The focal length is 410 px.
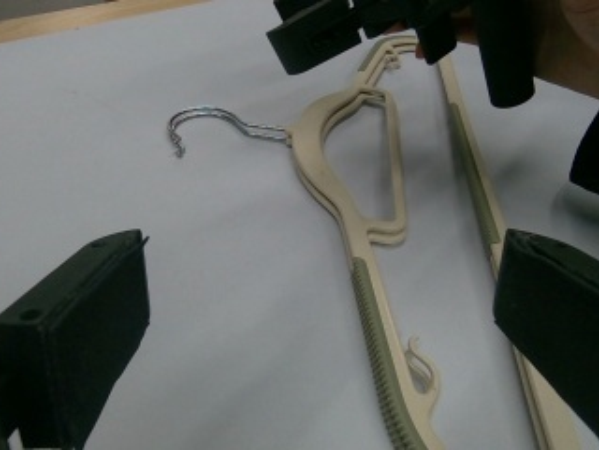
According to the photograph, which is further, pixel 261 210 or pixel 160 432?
pixel 261 210

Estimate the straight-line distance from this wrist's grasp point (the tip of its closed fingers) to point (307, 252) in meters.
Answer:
0.099

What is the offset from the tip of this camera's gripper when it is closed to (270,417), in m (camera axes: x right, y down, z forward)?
(-0.015, 0.066, 0.040)

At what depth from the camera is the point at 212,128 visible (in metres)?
0.274

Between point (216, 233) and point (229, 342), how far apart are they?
62 millimetres

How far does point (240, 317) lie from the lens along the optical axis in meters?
0.181

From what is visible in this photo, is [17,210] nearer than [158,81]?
Yes

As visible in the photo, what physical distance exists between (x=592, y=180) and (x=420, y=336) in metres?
0.156

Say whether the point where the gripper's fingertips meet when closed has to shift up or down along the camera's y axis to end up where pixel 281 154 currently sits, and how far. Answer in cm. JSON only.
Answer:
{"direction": "up", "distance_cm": 5.3}

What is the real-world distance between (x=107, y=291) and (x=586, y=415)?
0.299 feet

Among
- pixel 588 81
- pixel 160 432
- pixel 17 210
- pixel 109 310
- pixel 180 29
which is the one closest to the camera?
pixel 109 310

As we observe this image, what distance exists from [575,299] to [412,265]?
14.1 centimetres

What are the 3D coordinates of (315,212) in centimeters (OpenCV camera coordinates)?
(0.9, -0.7, 23.3)

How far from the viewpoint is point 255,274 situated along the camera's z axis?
0.648 feet

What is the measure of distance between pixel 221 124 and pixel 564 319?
24.2 cm

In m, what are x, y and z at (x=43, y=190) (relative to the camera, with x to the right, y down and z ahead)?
(-0.140, -0.019, 0.214)

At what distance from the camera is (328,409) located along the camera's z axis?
0.159 metres

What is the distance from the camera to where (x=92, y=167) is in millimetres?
232

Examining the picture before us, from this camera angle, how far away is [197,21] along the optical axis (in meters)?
0.389

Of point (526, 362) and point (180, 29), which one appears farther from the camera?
point (180, 29)

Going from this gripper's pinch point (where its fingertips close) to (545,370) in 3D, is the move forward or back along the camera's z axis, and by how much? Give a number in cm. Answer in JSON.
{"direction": "back", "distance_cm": 2.8}

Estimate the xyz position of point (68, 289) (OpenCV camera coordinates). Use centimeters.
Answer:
(-3.9, 1.1, 6.6)

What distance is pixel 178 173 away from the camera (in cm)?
23.9

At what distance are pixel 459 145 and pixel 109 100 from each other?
25.3 centimetres

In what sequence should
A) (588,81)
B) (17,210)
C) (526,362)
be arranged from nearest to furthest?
(526,362)
(17,210)
(588,81)

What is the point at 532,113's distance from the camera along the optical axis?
0.353 metres

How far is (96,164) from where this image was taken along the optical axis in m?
0.234
